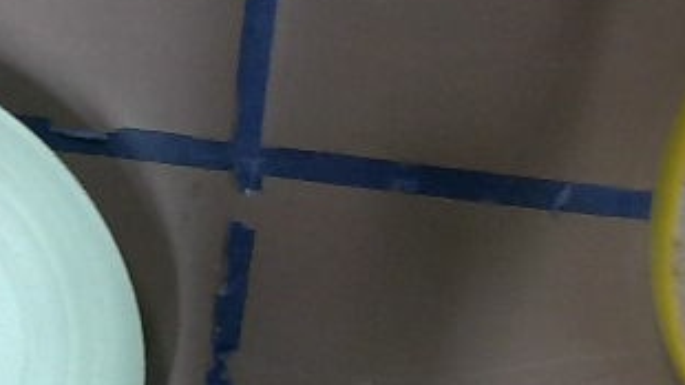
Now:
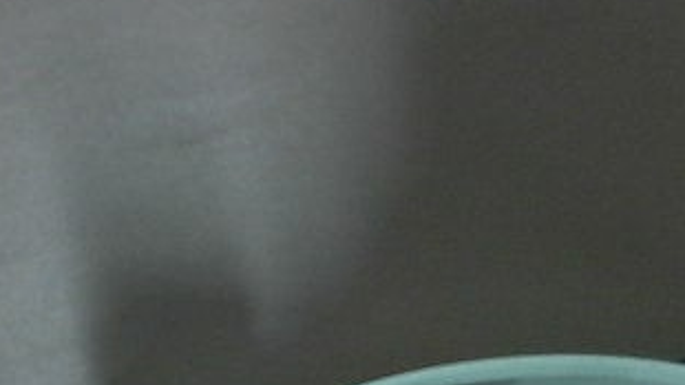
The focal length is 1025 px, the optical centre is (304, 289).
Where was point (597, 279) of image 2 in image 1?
out of view
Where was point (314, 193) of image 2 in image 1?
out of view
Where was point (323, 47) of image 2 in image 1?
out of view
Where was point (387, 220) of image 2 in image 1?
out of view
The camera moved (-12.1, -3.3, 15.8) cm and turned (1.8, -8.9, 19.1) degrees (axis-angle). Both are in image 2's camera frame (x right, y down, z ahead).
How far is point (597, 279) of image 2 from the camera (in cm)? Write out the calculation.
Same point in image 1: out of view, so can't triangulate
Depth ≈ 17.8 cm
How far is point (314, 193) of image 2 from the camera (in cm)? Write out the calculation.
Same point in image 1: out of view, so can't triangulate
Depth ≈ 17.5 cm
